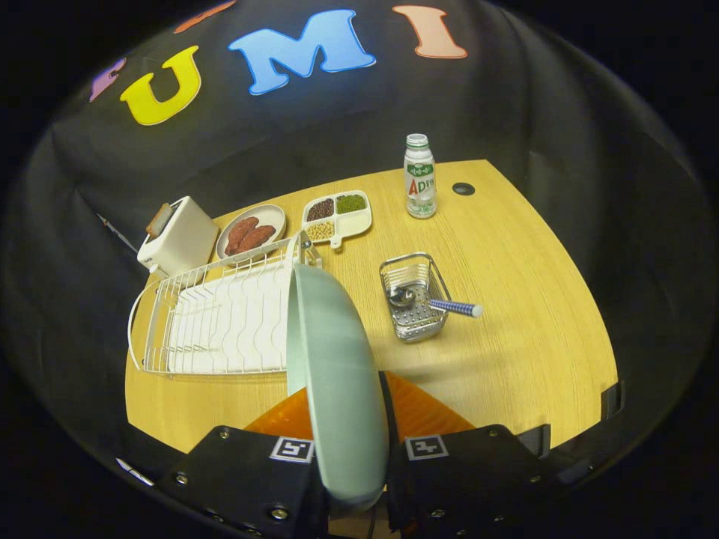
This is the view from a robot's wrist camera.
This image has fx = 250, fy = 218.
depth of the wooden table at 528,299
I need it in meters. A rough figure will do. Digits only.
0.32

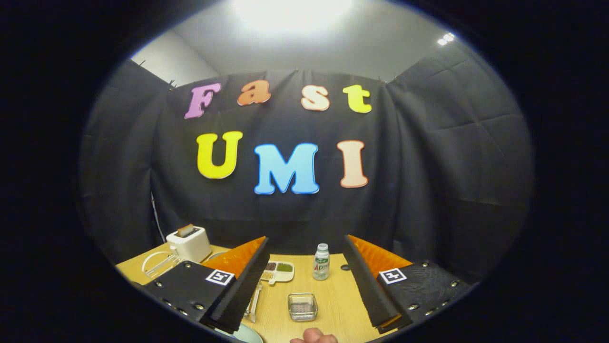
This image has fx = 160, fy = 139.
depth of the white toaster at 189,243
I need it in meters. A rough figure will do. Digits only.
0.44

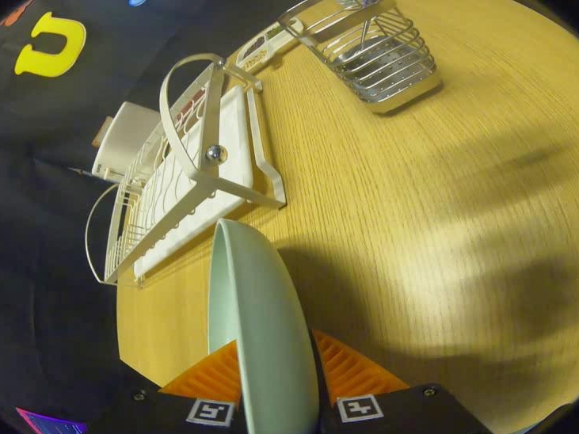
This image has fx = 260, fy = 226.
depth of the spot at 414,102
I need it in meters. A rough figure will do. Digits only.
0.16

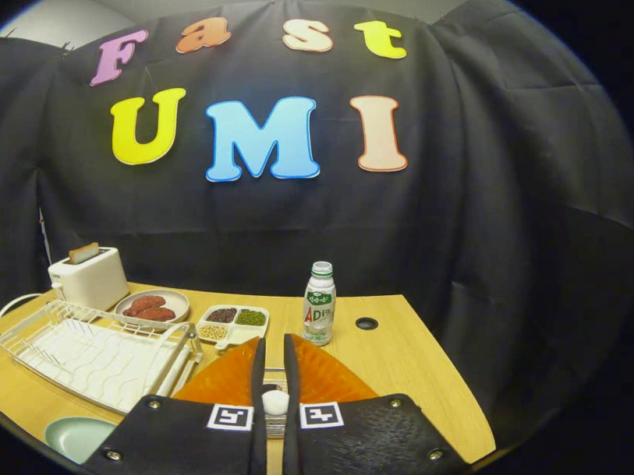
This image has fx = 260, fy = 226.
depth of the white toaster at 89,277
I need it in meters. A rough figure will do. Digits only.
0.42

